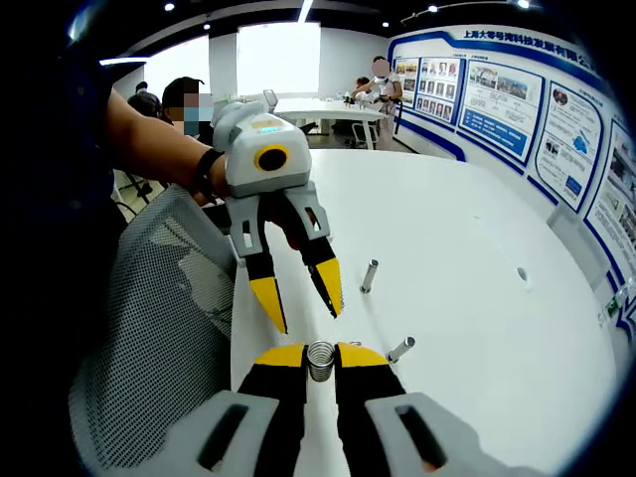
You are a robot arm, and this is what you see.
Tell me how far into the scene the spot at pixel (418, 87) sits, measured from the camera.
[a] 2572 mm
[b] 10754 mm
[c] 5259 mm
[a]

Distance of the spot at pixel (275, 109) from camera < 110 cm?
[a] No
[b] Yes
[a]

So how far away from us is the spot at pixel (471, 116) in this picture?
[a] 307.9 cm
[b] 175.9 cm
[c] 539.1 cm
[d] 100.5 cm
[b]

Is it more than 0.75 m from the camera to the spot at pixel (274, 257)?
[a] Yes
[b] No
[b]

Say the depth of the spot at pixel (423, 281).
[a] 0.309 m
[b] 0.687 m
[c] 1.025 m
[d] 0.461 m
[a]

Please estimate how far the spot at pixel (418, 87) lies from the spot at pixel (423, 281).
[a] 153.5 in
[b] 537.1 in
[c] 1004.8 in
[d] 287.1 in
[a]

